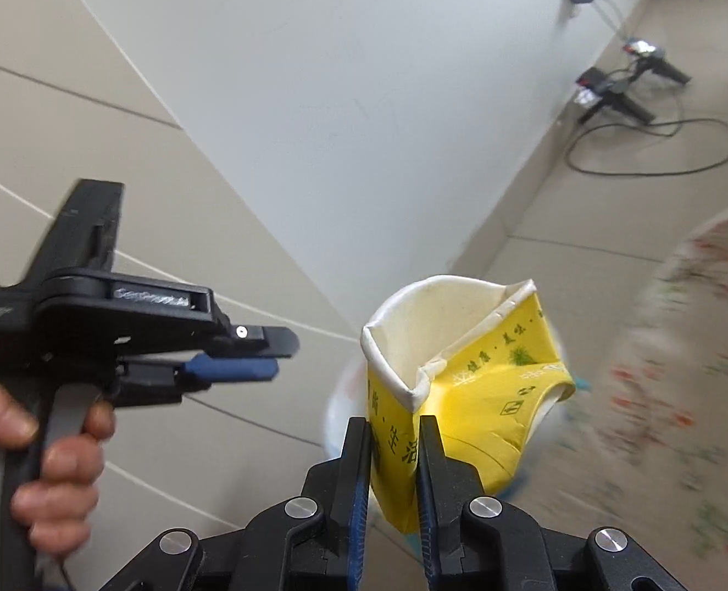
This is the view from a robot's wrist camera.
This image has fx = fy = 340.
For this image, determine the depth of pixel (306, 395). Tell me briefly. Roughly 0.431 metres.
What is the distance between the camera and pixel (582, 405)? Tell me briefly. I'd say 0.158 metres.
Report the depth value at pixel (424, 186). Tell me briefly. It's 0.655 metres away.
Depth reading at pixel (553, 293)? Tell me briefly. About 0.607 metres.
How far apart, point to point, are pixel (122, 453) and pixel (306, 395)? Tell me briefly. Just about 0.240 metres.
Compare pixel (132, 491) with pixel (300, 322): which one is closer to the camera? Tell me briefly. Pixel (132, 491).
